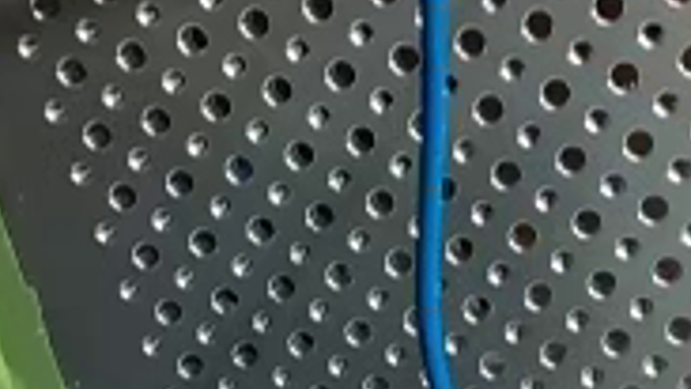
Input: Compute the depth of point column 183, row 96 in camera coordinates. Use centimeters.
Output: About 35.3 cm.
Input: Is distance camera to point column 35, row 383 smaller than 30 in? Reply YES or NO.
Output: YES
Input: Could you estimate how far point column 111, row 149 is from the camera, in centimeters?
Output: About 36.3 cm from the camera.
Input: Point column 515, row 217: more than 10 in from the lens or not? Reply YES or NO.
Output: YES
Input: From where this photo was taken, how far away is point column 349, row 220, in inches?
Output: 13.9 in.
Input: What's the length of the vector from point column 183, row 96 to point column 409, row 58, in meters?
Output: Somewhere around 0.069 m.
